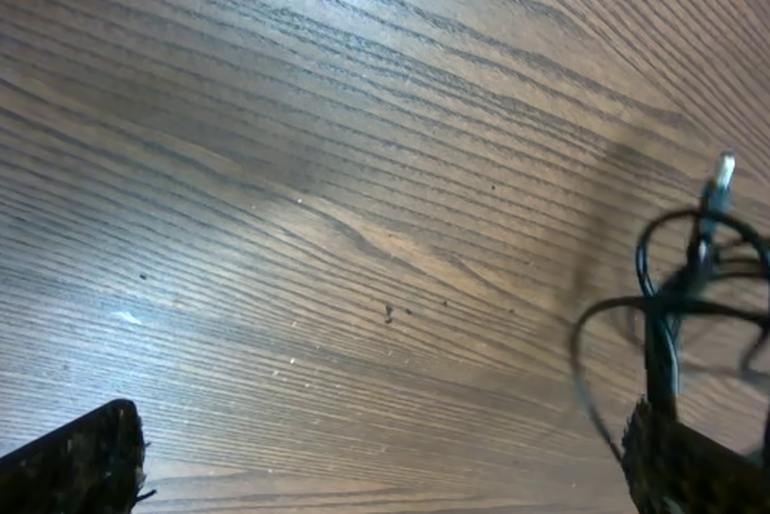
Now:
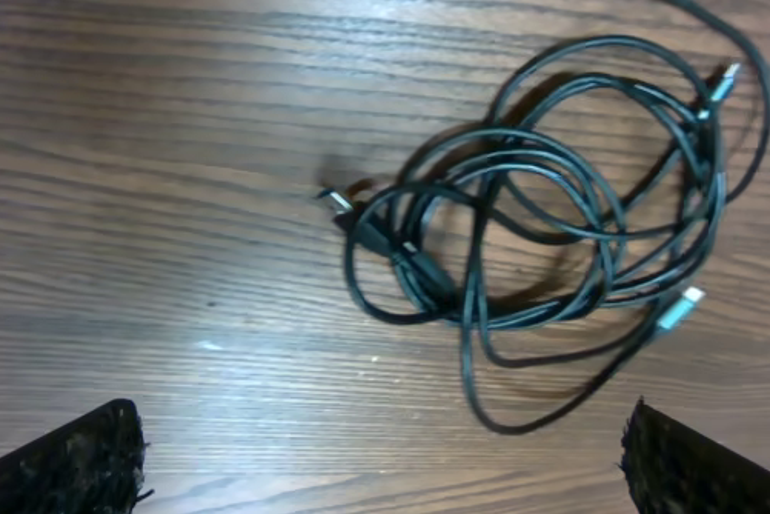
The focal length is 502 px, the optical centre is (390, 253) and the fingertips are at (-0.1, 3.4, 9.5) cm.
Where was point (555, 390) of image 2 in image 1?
[448, 418]
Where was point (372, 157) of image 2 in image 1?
[340, 170]
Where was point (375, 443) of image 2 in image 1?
[271, 442]
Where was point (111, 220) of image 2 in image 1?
[56, 168]
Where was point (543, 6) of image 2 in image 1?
[525, 76]
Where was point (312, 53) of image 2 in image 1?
[312, 58]
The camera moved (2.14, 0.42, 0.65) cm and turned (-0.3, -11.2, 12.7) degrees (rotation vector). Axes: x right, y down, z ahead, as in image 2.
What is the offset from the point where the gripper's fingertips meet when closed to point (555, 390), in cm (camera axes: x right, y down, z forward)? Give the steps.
In image 1: (448, 418)
Lens distortion: small
Corrected for the turn = (448, 418) rotated by (0.3, 11.2, -12.7) degrees = (587, 395)
Shift in x = 587 - 555 = 32 px
Pixels from centre = 587 - 390 = 197 px
Depth = (focal length * move right - pixels from centre * move ahead) / shift = (502 * 2.14 - 197 * 0.65) / 32 = (1074.28 - 128.05) / 32 = 946.23 / 32 = 29.6 cm
Right of the camera = (x - centre x) * depth / focal length = (555 - 390) * 29.6 / 502 = 9.7 cm
Down from the camera = (y - centre y) * depth / focal length = (390 - 253) * 29.6 / 502 = 8.1 cm
From the fingertips = (right, down, depth) - fingertips = (9.7, 8.1, 29.6) - (-0.1, 3.4, 9.5) = (9.8, 4.7, 20.1) cm
If I closed now, would that point be between the fingertips? no
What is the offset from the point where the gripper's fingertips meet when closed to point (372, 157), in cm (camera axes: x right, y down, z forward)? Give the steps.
In image 1: (340, 170)
Lens distortion: small
Corrected for the turn = (340, 170) rotated by (0.3, 11.2, -12.7) degrees = (420, 170)
Shift in x = 420 - 372 = 48 px
Pixels from centre = 420 - 390 = 30 px
Depth = (focal length * move right - pixels from centre * move ahead) / shift = (502 * 2.14 - 30 * 0.65) / 48 = (1074.28 - 19.5) / 48 = 1054.78 / 48 = 22.0 cm
Right of the camera = (x - centre x) * depth / focal length = (372 - 390) * 22.0 / 502 = -0.8 cm
Down from the camera = (y - centre y) * depth / focal length = (157 - 253) * 22.0 / 502 = -4.2 cm
From the fingertips = (right, down, depth) - fingertips = (-0.8, -4.2, 22.0) - (-0.1, 3.4, 9.5) = (-0.7, -7.6, 12.5) cm
If I closed now, would that point be between the fingertips? no
